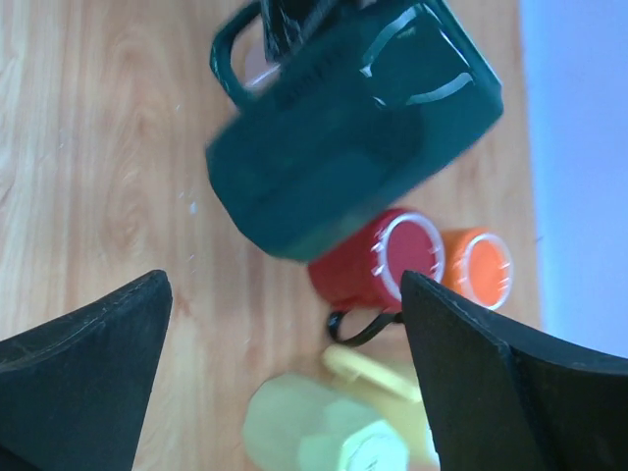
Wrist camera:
How far back from the lens is the green mug seen at (380, 102)?
Answer:
153 millimeters
Do I correct left or right to get aligned with the red-lined mug seen at (394, 245)?
Answer:
Right
In the left-right direction, how far is the green mug seen at (380, 102) from the fingers?
Answer:
39 millimeters right
How far should I advance the hand so its fingertips are level with the red-lined mug seen at (394, 245)?
Answer:
117 millimeters
